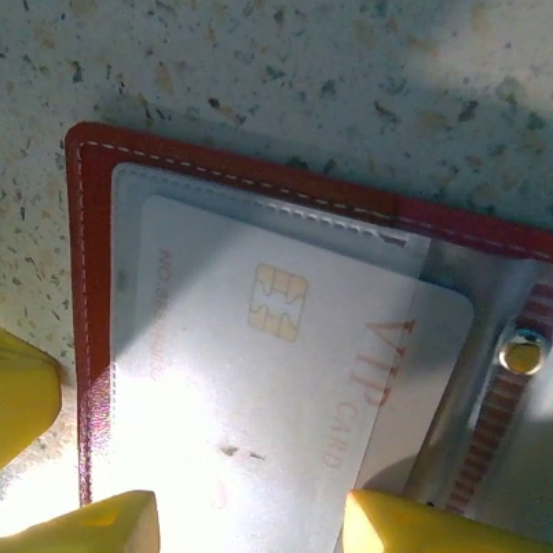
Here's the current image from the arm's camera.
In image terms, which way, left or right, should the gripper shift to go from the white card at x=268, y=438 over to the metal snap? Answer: Right.
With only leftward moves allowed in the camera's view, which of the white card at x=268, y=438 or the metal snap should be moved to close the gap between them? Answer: The metal snap.
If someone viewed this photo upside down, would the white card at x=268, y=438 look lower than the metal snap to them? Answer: No.
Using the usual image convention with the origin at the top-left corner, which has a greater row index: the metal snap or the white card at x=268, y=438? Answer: The white card.
